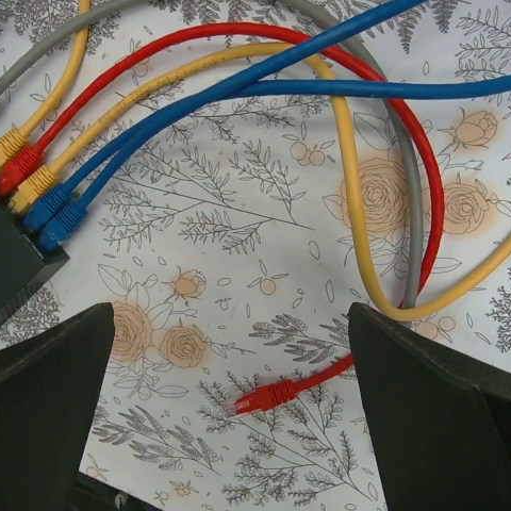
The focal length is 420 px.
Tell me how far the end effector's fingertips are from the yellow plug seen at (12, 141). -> 18.1 centimeters
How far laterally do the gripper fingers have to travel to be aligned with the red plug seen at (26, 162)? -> 12.1 centimeters to the left
